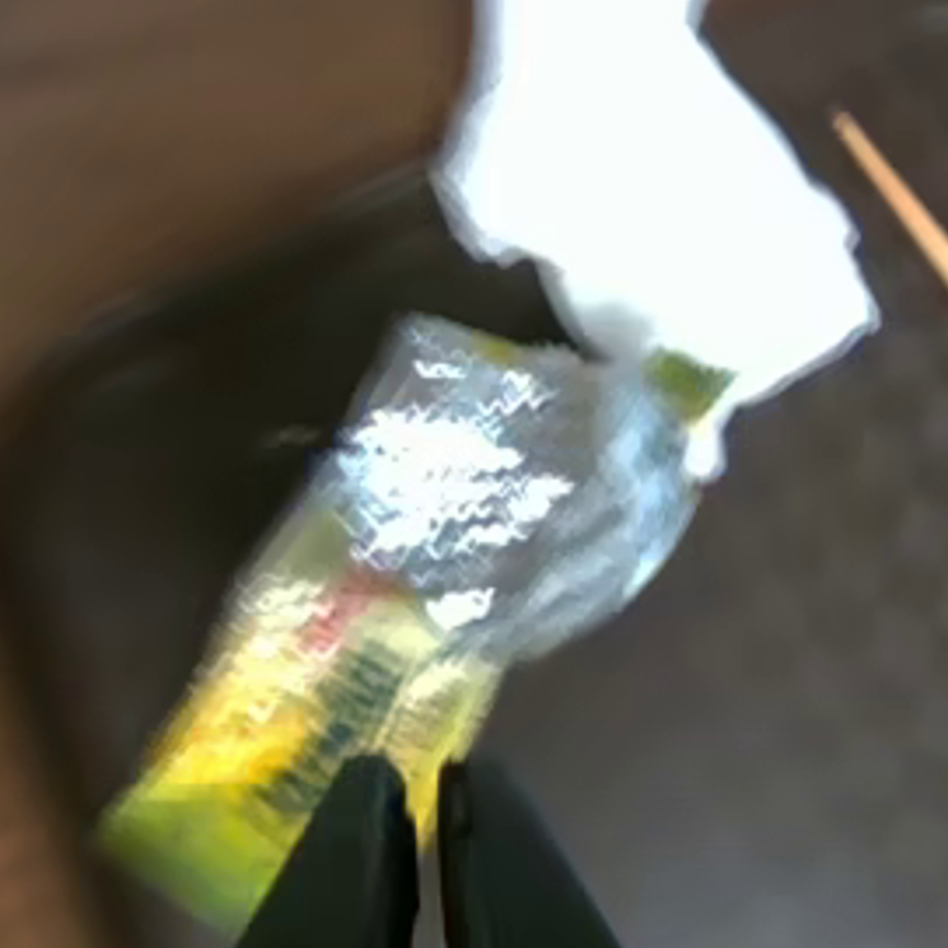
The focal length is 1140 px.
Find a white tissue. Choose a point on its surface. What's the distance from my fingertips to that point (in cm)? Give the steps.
Where the fingertips would meet: at (413, 809), depth ~ 9.5 cm
White tissue: at (620, 176), depth ~ 25.4 cm
Forward = object depth - fingertip depth = 25.4 - 9.5 = 15.9 cm
Right of the fingertips ~ 4.5 cm
Down from the fingertips ~ -8.5 cm
Straight-line distance = sqrt(forward**2 + right**2 + down**2) = sqrt(15.9**2 + 4.5**2 + (-8.5)**2) = 18.6 cm
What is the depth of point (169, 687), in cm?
24.6
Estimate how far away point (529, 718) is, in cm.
23.9
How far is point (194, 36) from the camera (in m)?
0.30
